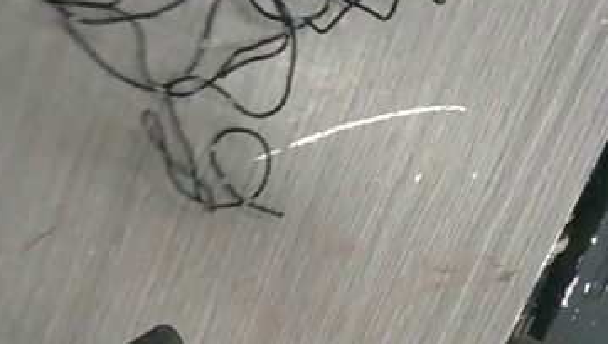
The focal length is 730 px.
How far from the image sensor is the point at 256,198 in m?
0.264

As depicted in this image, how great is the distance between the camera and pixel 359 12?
0.853 ft

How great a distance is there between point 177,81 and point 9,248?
80 millimetres

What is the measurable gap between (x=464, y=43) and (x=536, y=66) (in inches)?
1.23

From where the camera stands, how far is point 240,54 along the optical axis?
25.4 cm

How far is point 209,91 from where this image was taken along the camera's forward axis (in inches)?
10.02

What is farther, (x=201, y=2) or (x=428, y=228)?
(x=428, y=228)

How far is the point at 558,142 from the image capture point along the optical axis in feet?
0.932

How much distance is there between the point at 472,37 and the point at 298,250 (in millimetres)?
100

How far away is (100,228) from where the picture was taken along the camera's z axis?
25.5cm

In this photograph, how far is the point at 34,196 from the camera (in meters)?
0.249

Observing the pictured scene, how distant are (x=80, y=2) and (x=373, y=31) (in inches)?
3.82

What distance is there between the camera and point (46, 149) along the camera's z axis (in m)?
0.247

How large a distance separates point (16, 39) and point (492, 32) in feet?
0.534

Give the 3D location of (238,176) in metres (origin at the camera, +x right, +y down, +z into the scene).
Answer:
(-0.023, 0.002, 0.261)

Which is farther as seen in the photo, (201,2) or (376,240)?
(376,240)

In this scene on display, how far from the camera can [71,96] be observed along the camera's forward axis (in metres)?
0.246

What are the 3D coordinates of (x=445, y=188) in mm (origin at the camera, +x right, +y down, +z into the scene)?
(55, 6, 278)

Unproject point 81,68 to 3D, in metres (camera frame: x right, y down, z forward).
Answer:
(-0.071, -0.033, 0.245)

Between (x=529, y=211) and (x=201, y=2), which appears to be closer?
(x=201, y=2)

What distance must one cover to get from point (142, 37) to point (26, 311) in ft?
0.334
